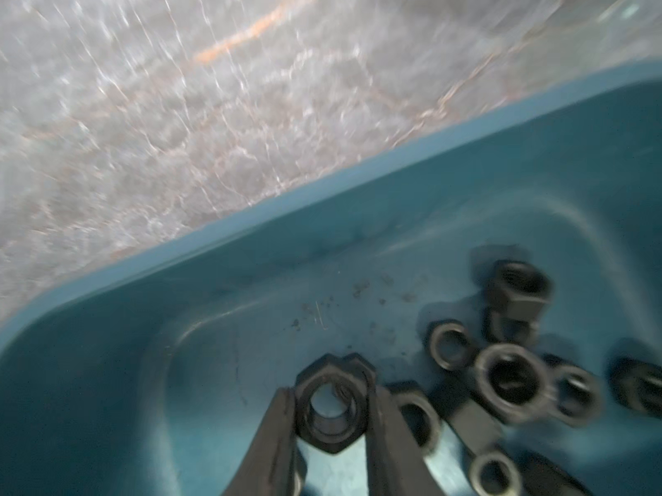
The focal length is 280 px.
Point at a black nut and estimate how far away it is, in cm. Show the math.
Location: (646, 386)
Endpoints: (640, 412), (653, 364)
Size in the image = √((653 - 640)² + (412 - 364)²) = 50 px
Real size ≈ 1.8 cm
Depth = focal length · real size / size in the image = 280 · 1.8 / 50 = 10.1 cm
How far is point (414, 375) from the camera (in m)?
0.123
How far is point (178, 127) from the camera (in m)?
0.154
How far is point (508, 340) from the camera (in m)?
0.112
